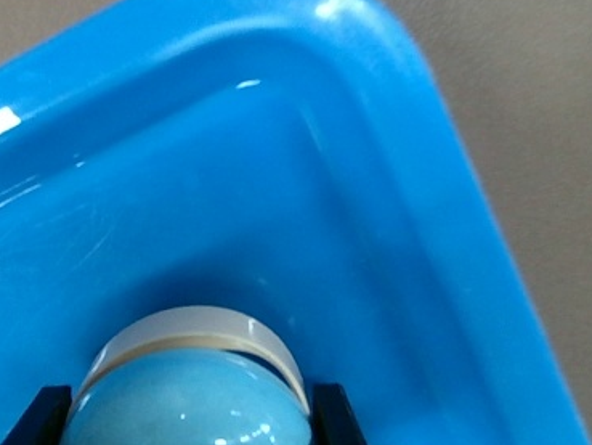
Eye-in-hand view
The distance from the camera to the surface at (40, 349) is sixteen centimetres.
Comparing the surface at (482, 63) with the surface at (18, 100), the object at greater depth is the surface at (482, 63).
Measured from the camera, the surface at (283, 269) is sixteen centimetres away.
